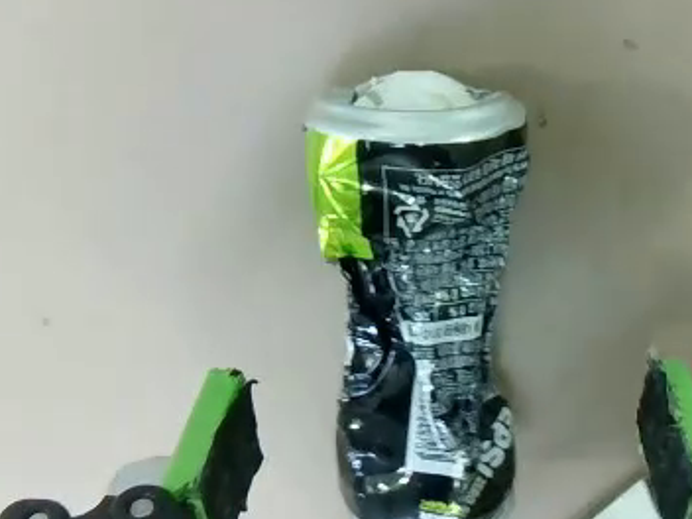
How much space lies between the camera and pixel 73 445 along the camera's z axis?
28.8 cm

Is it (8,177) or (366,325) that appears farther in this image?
(8,177)

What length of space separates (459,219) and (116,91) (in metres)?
0.13

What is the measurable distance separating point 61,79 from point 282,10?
82 millimetres

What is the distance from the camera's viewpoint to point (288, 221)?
0.23 m

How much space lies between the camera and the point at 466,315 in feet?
0.59

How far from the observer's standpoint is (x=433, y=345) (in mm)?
182

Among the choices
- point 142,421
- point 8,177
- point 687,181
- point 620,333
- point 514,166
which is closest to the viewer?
point 514,166

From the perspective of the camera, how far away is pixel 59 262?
25.2 centimetres

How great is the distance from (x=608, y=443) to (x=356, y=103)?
0.500 feet

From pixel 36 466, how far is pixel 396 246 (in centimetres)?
22.8

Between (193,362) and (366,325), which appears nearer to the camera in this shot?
(366,325)

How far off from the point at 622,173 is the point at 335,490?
15.9cm

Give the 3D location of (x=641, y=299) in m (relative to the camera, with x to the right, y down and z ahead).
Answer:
(0.093, 0.014, 0.212)

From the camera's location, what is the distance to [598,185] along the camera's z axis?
0.20 m

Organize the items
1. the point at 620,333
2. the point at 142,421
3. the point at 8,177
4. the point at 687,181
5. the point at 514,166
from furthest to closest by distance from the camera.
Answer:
1. the point at 142,421
2. the point at 8,177
3. the point at 620,333
4. the point at 687,181
5. the point at 514,166

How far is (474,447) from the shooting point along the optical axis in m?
0.19

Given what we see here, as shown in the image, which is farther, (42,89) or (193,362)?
(193,362)

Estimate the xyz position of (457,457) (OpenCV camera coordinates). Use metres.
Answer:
(0.029, 0.055, 0.189)

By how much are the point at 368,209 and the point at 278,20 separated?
0.251 feet

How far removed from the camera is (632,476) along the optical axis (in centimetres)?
23.9

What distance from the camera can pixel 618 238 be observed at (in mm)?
206

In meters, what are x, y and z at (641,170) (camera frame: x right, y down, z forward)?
(0.087, -0.026, 0.197)
